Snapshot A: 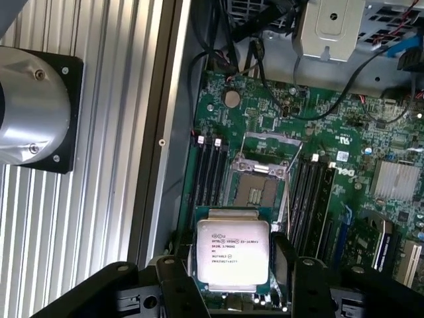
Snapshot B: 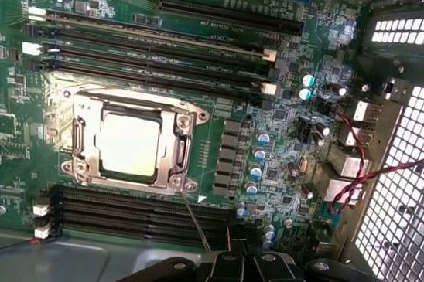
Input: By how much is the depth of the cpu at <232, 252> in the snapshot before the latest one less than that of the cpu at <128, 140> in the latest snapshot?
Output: 75 millimetres.
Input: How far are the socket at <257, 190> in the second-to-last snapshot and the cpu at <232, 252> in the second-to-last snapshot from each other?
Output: About 191 millimetres.
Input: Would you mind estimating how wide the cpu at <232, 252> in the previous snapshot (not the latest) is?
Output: About 39 millimetres.
